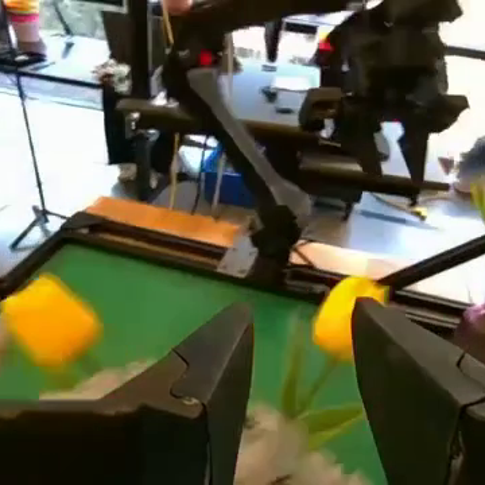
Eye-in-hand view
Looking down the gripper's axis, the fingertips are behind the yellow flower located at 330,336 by 10 cm.
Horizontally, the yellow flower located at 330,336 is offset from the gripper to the right.
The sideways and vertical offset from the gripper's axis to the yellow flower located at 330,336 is 3 cm to the right and 7 cm down.
